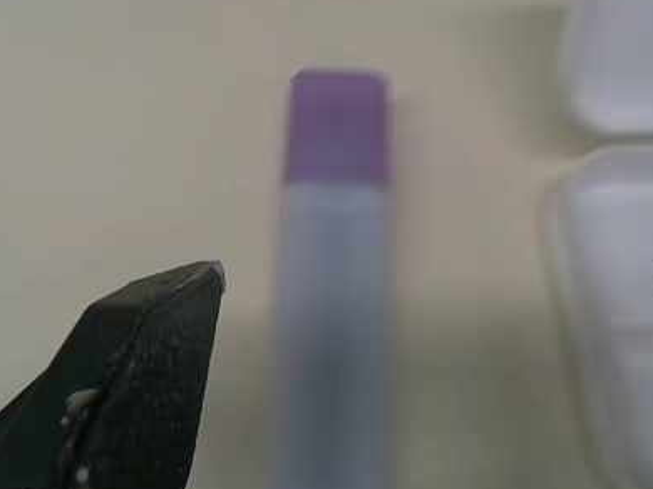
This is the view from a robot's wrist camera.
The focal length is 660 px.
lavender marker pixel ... (332, 303)
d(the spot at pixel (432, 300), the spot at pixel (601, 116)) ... 68 mm.
